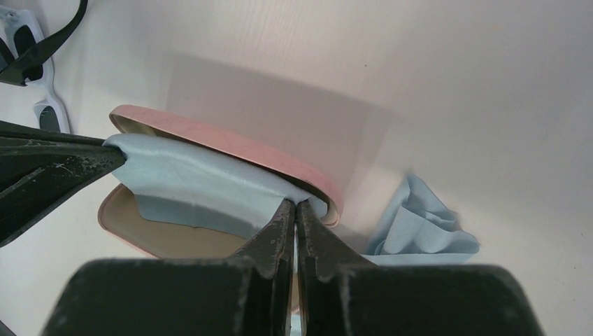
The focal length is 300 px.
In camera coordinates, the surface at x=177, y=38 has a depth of 222 millimeters.
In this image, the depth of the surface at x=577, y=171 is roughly 144 millimeters.
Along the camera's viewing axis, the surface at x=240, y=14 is 201 millimeters out.
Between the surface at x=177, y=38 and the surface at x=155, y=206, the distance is 124 millimeters.
